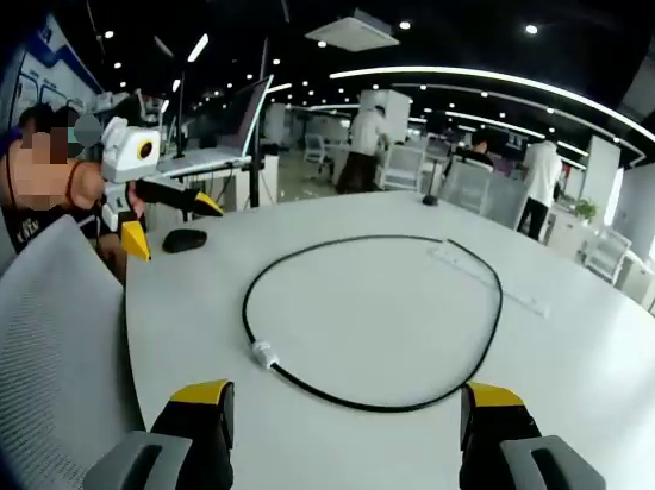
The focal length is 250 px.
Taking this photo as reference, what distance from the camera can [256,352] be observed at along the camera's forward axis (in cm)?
24.6

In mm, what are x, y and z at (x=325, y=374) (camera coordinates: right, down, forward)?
(-3, 134, 239)

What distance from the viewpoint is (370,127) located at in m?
3.26

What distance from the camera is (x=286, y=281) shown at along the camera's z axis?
1.284 ft

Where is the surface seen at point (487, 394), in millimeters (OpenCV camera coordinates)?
(63, 58, 72)

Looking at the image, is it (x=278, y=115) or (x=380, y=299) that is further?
(x=278, y=115)

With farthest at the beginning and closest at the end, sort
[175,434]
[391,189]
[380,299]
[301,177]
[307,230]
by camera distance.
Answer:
[301,177], [391,189], [307,230], [380,299], [175,434]

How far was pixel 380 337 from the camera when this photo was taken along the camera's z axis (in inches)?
11.62

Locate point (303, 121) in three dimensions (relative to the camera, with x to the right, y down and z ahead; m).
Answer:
(-0.563, -2.778, 5.212)

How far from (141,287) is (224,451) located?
0.39 meters

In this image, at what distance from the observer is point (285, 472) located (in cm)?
13.7

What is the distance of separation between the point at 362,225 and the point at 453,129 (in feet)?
18.22

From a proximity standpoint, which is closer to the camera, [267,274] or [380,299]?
[380,299]

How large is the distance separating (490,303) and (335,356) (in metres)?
0.30

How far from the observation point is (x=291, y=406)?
7.86 inches

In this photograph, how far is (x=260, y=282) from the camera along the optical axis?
15.08 inches

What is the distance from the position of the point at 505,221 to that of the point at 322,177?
158.35 inches

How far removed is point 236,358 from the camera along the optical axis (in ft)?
0.80

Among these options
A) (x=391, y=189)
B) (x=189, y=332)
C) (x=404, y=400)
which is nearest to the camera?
(x=404, y=400)

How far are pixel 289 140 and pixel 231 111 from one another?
488.8 centimetres

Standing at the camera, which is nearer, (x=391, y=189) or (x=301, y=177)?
(x=391, y=189)

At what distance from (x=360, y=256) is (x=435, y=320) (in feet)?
0.67

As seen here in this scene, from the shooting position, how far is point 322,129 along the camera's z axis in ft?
17.03
